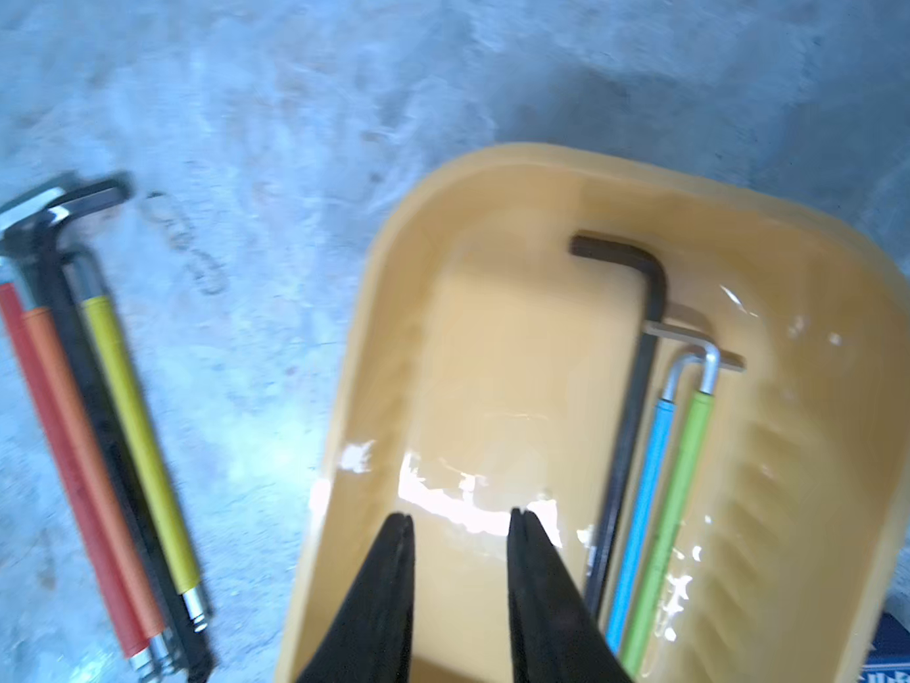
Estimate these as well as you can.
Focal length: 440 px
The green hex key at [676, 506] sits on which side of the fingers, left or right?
right
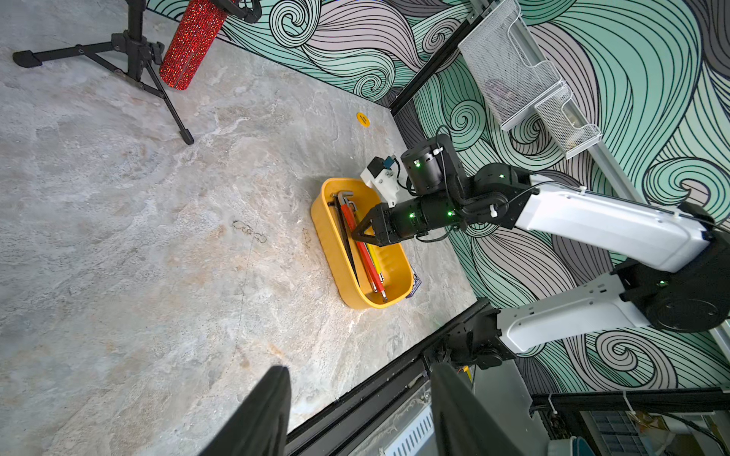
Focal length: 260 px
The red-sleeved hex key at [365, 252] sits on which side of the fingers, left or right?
right
